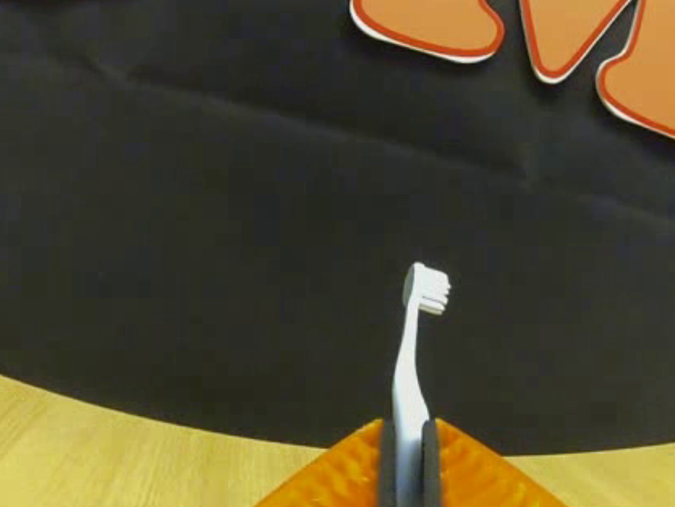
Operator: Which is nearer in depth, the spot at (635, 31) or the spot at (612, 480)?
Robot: The spot at (635, 31).
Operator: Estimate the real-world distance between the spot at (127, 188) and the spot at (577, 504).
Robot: ~20.7 inches.
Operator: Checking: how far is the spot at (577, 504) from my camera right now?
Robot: ~16.4 inches.
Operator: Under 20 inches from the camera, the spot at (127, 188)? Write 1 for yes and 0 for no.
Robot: 1
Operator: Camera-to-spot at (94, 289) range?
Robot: ~16.6 inches.
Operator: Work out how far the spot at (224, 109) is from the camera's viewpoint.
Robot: ~15.0 inches.
